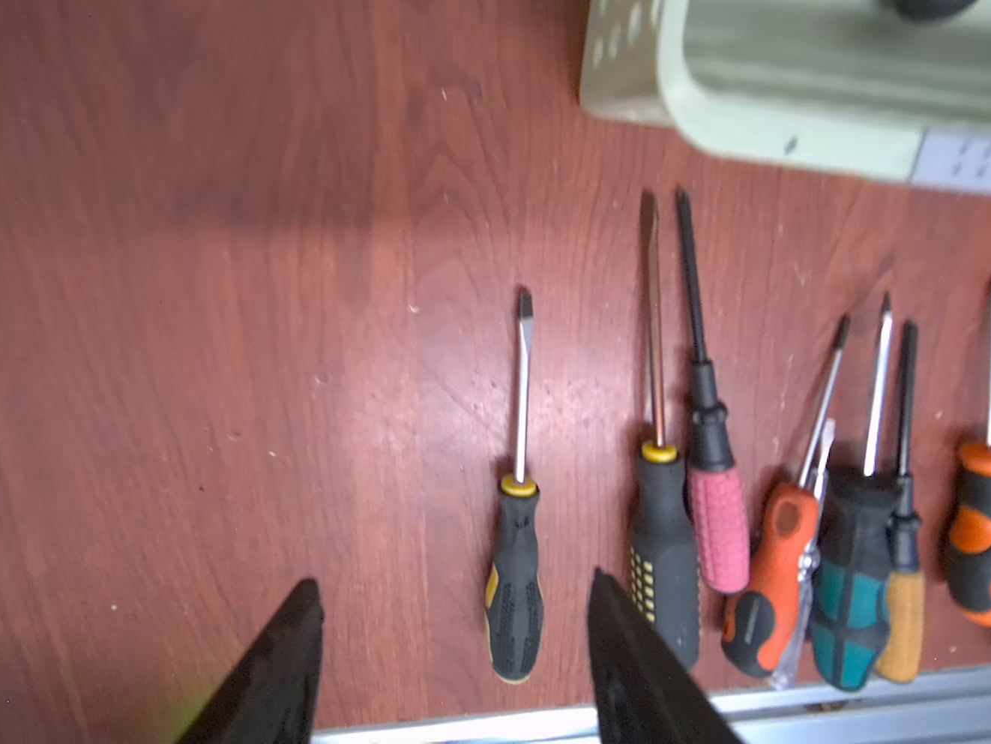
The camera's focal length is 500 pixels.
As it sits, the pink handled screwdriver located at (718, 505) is two centimetres tall.
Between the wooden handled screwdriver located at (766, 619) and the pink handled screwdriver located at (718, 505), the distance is six centimetres.
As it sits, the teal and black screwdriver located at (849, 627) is three centimetres tall.
